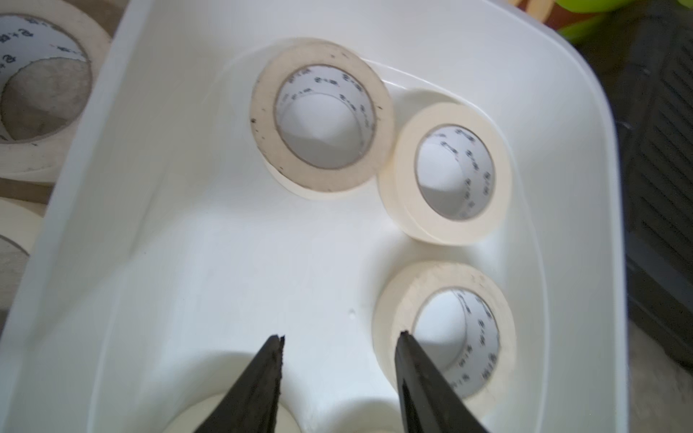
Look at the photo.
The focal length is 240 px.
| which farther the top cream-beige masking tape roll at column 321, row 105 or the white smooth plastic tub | The top cream-beige masking tape roll |
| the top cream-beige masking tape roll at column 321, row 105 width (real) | 11.3 centimeters |
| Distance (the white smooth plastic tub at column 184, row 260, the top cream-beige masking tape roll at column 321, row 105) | 16.7 centimeters |
